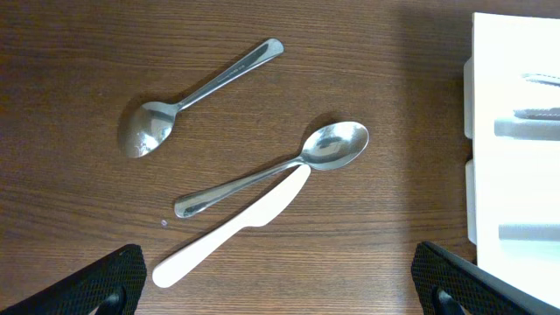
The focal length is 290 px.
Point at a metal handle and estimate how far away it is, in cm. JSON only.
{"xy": [269, 51], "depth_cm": 28.7}
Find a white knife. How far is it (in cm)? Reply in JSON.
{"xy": [178, 265], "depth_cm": 25.9}
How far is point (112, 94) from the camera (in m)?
0.275
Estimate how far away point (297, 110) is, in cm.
28.4
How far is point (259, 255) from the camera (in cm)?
26.6
